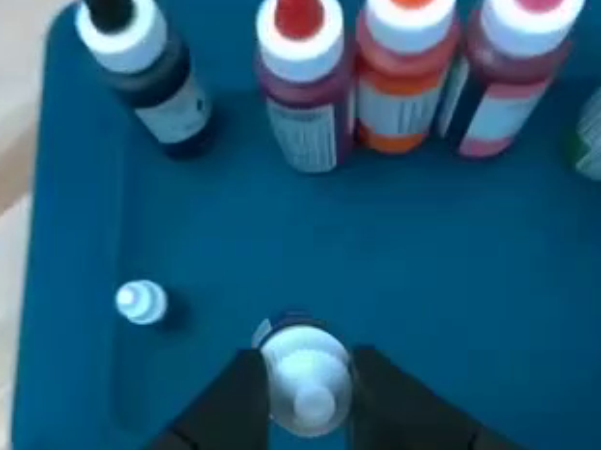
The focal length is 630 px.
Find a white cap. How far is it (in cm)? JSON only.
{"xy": [304, 412], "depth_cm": 9.4}
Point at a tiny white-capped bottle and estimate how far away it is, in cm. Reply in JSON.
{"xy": [140, 304], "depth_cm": 24.7}
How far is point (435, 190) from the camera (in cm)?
27.9
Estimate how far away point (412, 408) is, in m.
0.079
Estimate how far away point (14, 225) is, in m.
0.308
